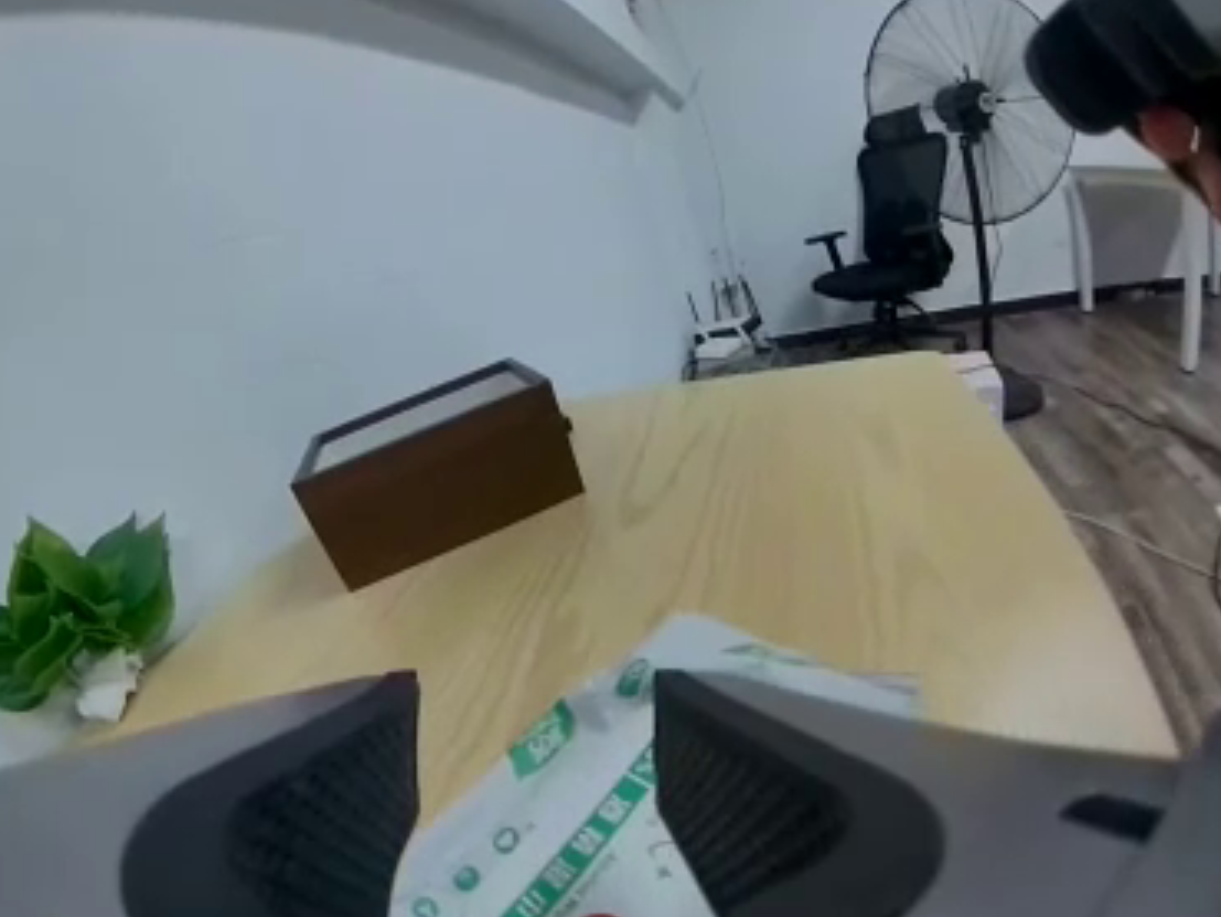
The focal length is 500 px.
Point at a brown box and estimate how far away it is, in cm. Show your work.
Position in the image: (468, 458)
Opposite edges: (312, 522), (559, 417)
Apparent size = sqrt((559 - 312)**2 + (522 - 417)**2) = 268 px
Real size ~ 19.9 cm
Distance from the camera = focal length * real size / apparent size = 500 * 19.9 / 268 = 37.1 cm
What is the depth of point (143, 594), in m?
0.327
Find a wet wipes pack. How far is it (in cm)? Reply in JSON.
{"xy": [557, 882], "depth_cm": 10.5}
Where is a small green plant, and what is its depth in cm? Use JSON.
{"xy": [94, 604], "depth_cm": 28.5}
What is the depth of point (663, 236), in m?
2.036
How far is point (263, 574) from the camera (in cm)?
43.5
